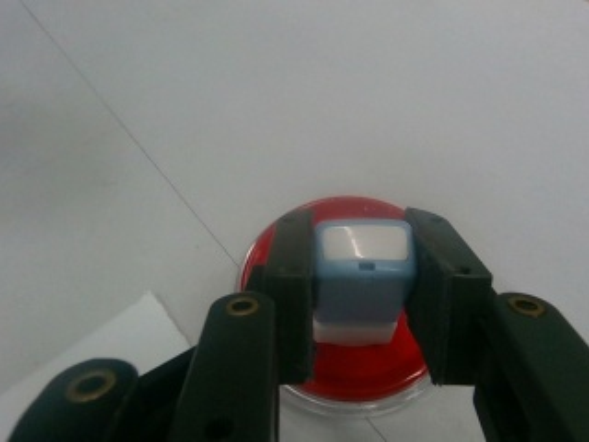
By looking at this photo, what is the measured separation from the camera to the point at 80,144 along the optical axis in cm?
21.3

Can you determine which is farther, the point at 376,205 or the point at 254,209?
the point at 254,209

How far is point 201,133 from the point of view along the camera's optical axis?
21.1cm

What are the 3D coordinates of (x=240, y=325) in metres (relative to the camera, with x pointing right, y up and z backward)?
(-0.009, -0.017, -0.065)

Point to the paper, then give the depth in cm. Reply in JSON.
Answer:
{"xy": [107, 339], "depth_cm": 14.9}

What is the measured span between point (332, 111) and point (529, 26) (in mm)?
152

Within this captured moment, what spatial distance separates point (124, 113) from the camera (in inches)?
8.87

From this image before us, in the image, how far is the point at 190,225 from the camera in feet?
0.579

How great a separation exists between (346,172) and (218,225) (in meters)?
0.063

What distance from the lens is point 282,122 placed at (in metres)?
0.210

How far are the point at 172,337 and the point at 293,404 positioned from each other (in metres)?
0.050

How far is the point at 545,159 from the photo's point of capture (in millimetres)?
180

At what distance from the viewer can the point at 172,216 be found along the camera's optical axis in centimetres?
18.0

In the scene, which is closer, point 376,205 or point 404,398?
point 404,398

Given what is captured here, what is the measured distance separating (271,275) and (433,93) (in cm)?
18.1

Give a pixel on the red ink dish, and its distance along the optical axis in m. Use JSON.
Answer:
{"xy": [339, 369], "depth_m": 0.122}

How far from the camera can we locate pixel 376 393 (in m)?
0.116

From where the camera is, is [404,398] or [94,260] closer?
[404,398]

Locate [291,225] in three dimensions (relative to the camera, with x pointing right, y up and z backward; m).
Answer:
(0.000, -0.001, -0.094)
